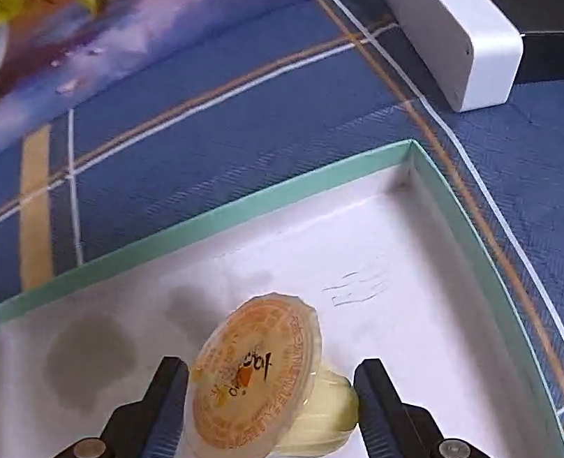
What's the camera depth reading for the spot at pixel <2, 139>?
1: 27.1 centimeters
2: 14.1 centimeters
1

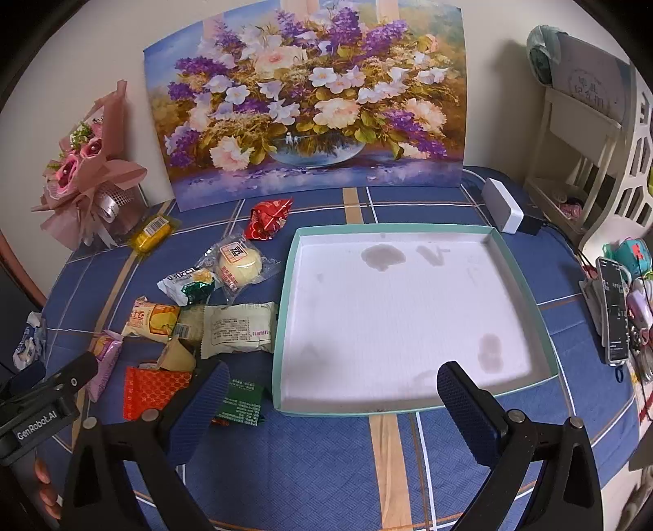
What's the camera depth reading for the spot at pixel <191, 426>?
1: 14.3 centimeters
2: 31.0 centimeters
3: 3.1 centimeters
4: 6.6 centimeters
4

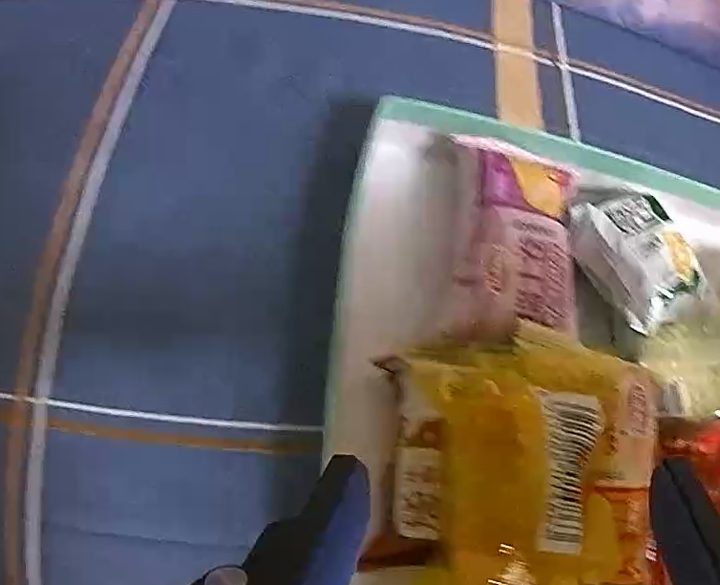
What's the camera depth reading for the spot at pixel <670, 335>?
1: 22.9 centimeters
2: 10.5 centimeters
1

